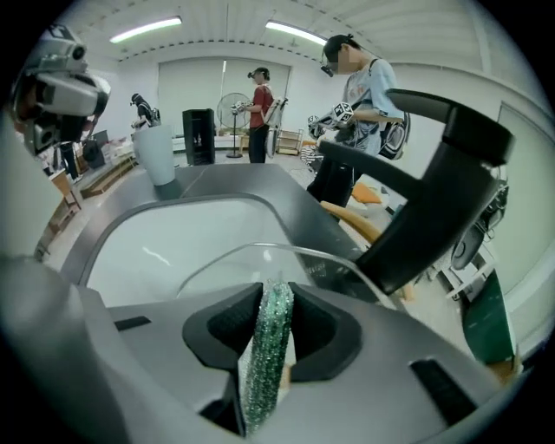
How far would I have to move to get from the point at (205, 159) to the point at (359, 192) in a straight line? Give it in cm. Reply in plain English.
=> The straight-line distance between the point at (205, 159) and the point at (359, 192) is 279.6 centimetres.
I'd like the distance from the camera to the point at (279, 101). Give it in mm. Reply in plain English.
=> Along the camera's viewing axis, the point at (279, 101) is 1362 millimetres out.
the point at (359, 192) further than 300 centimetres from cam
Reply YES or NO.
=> NO
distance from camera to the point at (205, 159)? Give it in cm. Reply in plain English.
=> The range from the camera to the point at (205, 159) is 229.0 centimetres.
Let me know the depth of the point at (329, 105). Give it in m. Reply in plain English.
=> The point at (329, 105) is at a depth of 2.945 metres.
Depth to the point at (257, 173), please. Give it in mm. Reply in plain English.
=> The point at (257, 173) sits 328 millimetres from the camera.
